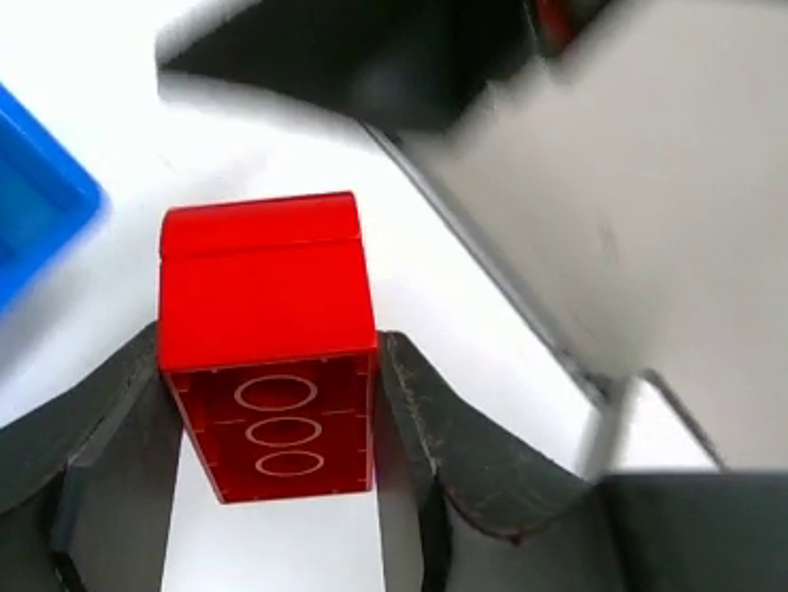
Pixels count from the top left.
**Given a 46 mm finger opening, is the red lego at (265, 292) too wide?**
no

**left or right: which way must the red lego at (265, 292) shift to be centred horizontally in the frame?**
right

